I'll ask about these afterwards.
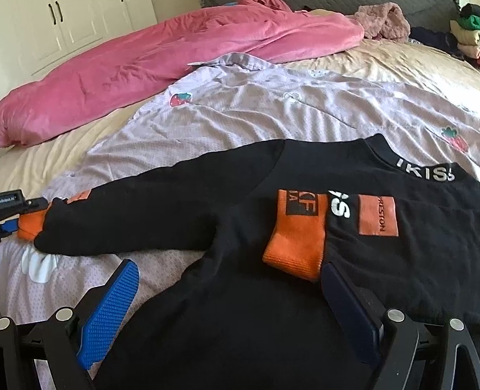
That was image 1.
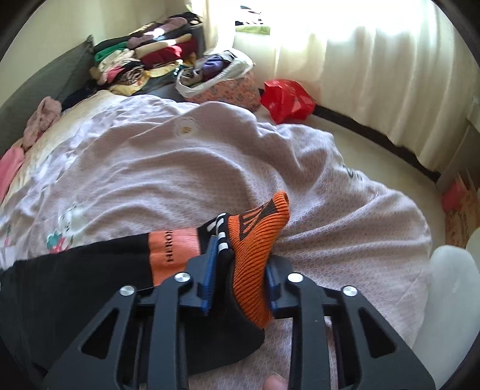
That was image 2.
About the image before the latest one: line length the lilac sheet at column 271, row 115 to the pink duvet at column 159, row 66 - 47.8cm
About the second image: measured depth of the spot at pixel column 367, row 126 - 96.5cm
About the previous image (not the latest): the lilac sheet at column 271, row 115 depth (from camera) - 39.0cm
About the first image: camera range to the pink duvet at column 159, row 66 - 65.4cm
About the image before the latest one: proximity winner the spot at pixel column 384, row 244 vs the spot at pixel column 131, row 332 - the spot at pixel column 131, row 332
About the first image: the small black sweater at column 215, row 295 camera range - 18.0cm
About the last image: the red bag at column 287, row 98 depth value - 101.3cm
